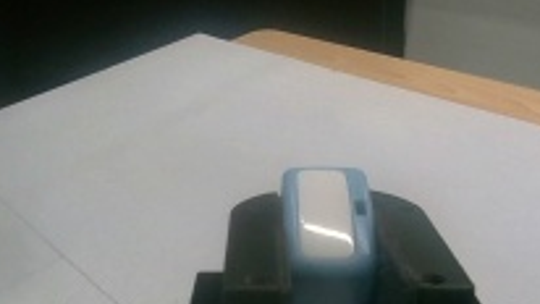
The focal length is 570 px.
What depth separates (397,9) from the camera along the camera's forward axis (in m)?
1.725

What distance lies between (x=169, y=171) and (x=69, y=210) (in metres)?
0.071

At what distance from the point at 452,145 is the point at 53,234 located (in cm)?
26.5

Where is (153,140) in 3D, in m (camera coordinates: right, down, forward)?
(-0.089, -0.008, 0.440)

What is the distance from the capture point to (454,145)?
387 mm

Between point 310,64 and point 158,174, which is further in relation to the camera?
point 310,64

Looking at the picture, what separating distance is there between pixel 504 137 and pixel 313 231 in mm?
338

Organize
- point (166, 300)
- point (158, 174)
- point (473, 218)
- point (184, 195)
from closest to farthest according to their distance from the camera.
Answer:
point (166, 300) < point (473, 218) < point (184, 195) < point (158, 174)

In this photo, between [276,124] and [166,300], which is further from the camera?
[276,124]

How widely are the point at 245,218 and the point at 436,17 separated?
5.835 ft

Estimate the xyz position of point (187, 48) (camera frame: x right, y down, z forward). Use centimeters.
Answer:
(-8.7, -10.7, 61.1)

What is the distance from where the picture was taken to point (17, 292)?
0.301 m

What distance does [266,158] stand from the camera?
399 mm

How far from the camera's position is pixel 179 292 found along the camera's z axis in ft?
0.945

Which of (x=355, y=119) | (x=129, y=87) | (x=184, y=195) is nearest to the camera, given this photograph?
(x=184, y=195)

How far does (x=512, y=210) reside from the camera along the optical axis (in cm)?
31.8

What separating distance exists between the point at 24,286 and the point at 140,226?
7.3 cm

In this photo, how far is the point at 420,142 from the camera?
1.301 ft

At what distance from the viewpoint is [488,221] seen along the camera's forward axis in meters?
0.311

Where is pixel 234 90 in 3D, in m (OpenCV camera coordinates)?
(-0.031, -0.053, 0.507)

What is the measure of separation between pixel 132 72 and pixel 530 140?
1.199ft

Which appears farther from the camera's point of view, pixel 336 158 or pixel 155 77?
pixel 155 77

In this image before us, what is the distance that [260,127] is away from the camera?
440mm
